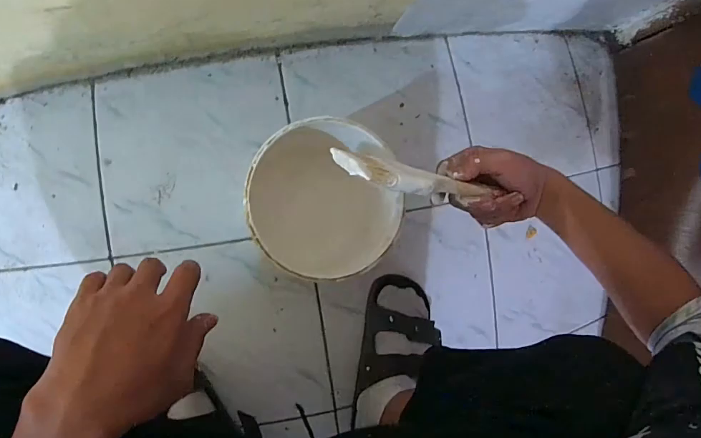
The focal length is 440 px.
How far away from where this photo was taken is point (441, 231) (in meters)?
0.718

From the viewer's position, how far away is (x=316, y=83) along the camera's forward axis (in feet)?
2.192

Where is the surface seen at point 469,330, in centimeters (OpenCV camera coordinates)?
(21.1, 19.6, 73.8)

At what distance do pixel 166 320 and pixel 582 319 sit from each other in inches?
31.16

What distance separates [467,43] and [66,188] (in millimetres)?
730

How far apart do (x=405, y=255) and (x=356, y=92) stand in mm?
268

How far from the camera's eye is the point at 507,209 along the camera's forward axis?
1.387 feet

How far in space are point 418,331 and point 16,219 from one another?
660 mm

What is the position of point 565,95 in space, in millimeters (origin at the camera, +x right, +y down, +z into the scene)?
(444, -233, 793)

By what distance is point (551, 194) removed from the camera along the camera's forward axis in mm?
425

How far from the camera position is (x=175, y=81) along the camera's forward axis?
0.612 metres

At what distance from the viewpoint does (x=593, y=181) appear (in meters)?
0.811

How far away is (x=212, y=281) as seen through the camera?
2.055 feet

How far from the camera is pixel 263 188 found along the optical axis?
62.5 centimetres

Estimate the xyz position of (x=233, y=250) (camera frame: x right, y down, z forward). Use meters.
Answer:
(-0.172, 0.048, 0.638)

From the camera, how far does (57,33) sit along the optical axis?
0.420 metres

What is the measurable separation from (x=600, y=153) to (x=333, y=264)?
1.998 feet

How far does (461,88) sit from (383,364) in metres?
0.470
